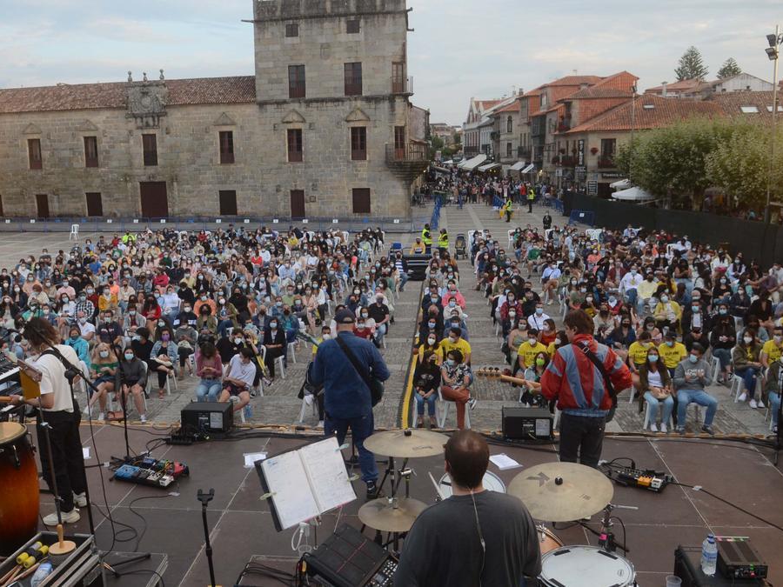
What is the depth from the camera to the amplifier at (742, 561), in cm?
475.0
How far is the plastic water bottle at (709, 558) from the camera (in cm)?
482.8
